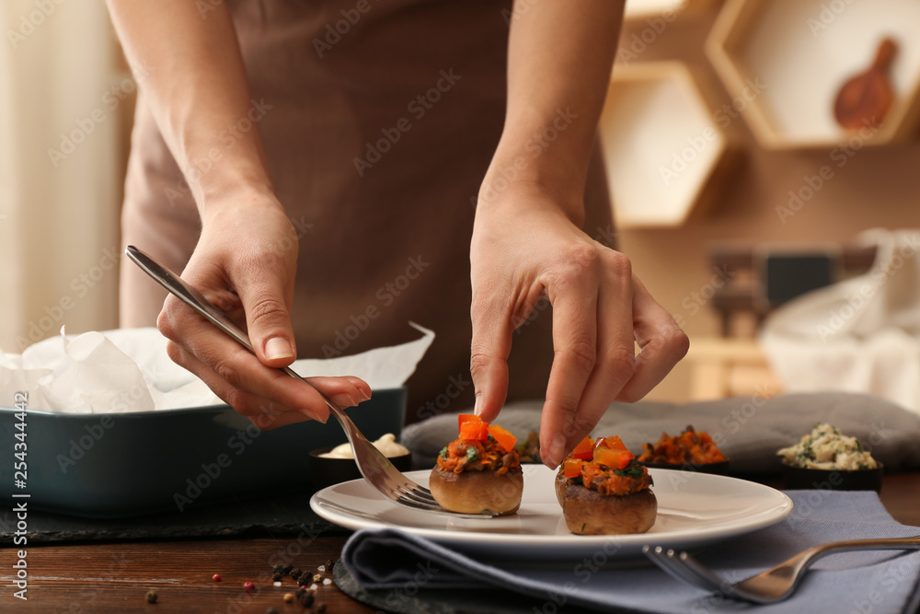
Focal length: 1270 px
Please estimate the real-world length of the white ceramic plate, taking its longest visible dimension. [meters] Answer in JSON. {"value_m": 0.208}
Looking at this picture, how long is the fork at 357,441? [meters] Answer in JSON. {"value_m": 0.208}
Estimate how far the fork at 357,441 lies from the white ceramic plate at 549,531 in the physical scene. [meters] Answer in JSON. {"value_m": 0.096}
